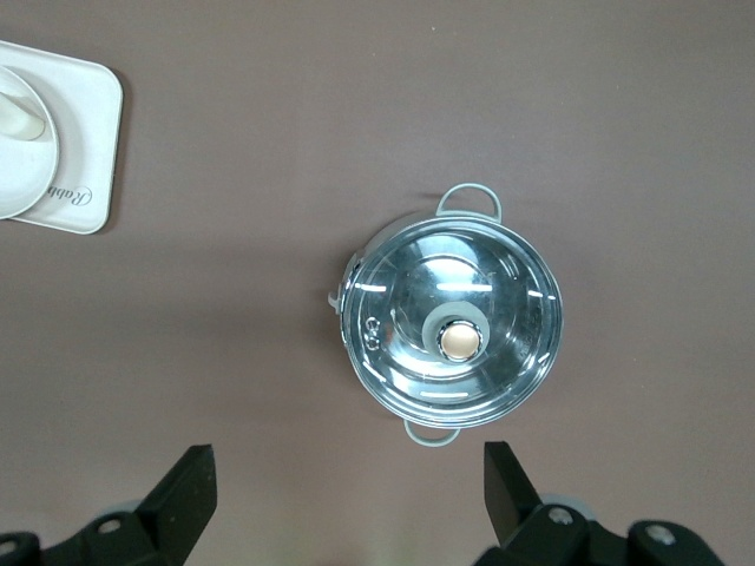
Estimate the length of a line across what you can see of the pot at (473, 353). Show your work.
Real span ~ 23.8 cm
Edges: (360, 378), (540, 257)
Span in pixels = sqrt((540 - 360)**2 + (378 - 257)**2) = 217 px
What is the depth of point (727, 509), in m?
0.69
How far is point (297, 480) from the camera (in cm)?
68.6
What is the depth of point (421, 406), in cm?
53.6
